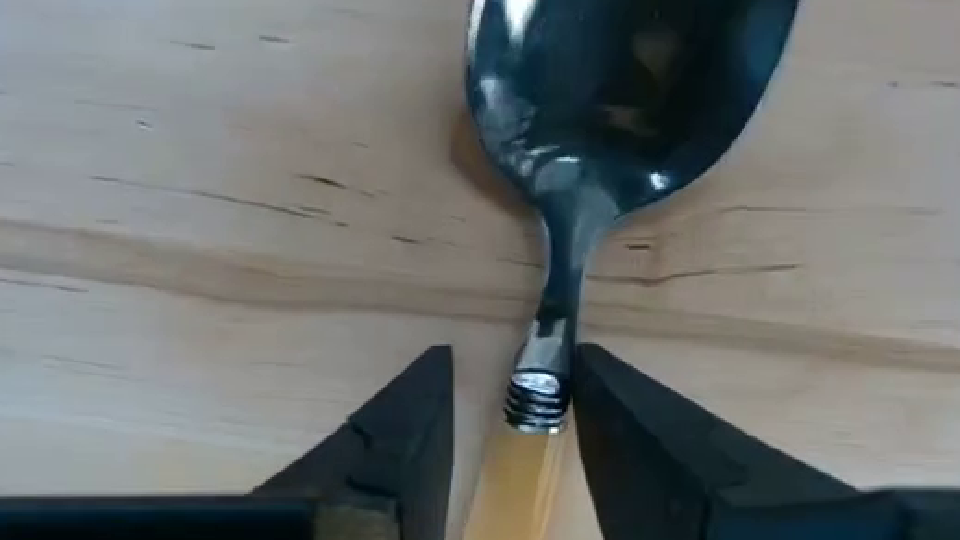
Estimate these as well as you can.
[INFO] gripper line-up move for the spoon at (637,60): right: 1cm, up: 5cm
